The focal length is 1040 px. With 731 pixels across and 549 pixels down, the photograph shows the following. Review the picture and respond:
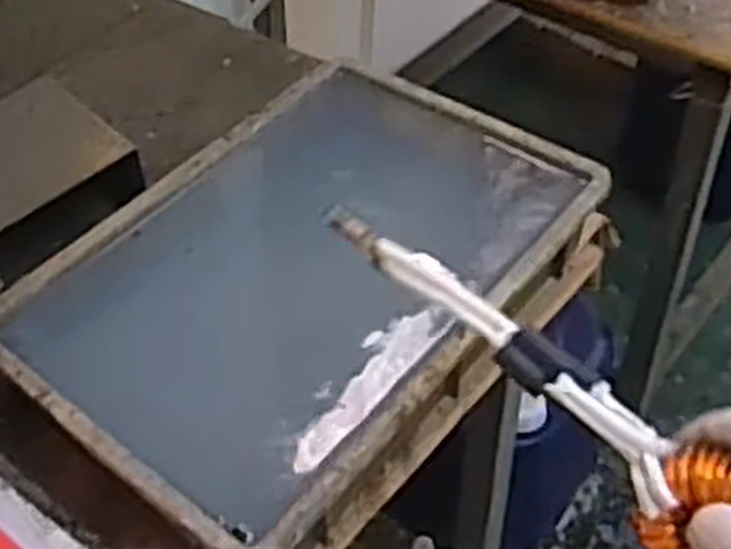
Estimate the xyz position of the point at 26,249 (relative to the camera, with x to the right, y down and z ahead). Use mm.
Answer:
(-270, -21, 814)

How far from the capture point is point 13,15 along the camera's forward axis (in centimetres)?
118.0

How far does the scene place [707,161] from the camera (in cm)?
128.0

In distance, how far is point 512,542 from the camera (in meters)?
1.592

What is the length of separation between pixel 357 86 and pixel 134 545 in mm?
448

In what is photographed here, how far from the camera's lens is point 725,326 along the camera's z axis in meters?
1.930

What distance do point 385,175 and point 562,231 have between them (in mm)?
153

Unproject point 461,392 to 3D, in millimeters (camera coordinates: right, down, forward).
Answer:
(72, 87, 810)

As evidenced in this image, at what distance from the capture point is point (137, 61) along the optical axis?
1121mm

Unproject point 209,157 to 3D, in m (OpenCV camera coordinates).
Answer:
(-0.135, -0.101, 0.882)

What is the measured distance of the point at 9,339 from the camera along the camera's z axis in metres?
0.761

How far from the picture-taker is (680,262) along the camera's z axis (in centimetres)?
137.5

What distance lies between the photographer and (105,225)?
0.835 metres

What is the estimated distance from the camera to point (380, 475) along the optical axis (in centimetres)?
75.7
